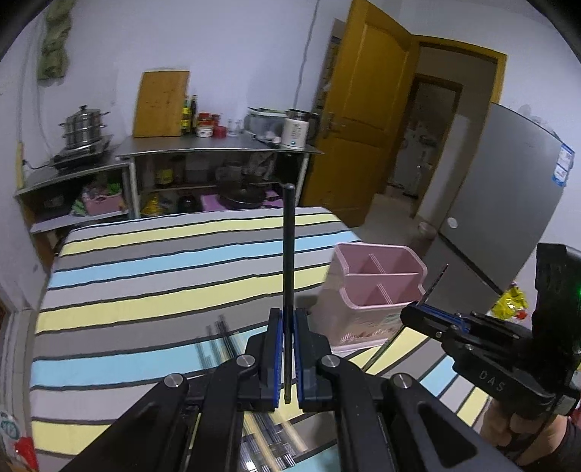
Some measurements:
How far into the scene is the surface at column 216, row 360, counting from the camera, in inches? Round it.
About 11 in
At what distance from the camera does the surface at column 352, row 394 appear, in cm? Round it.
About 6 cm
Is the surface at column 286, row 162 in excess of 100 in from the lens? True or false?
False
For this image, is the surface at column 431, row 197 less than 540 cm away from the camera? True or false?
True
